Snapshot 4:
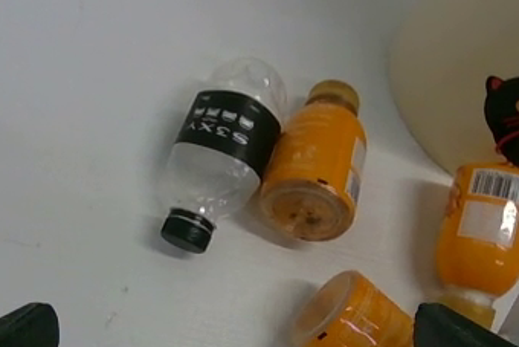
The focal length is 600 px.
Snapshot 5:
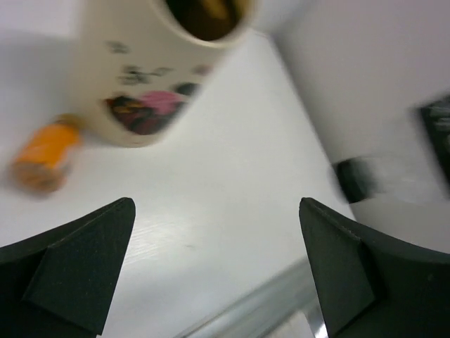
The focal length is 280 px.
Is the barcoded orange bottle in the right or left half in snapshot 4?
right

